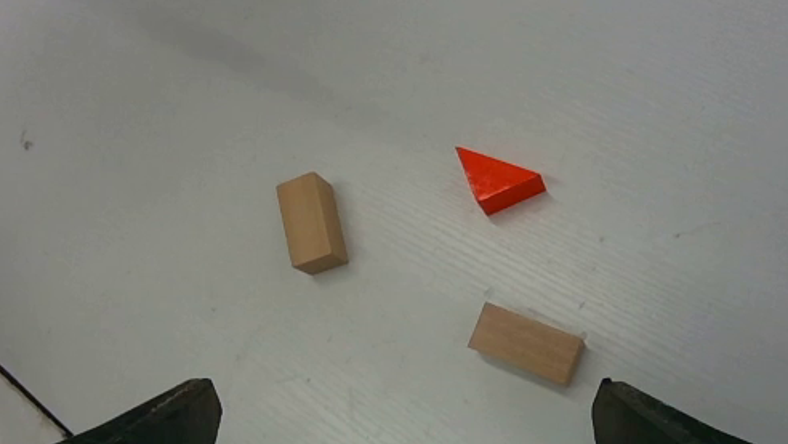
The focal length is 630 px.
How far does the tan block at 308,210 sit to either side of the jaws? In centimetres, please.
left 5.3 cm
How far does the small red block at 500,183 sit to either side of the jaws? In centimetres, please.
right 4.8 cm
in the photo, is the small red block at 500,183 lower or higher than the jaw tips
higher
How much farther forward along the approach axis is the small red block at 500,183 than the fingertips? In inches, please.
6.7 in
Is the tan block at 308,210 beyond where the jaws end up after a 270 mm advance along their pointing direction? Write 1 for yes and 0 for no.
0
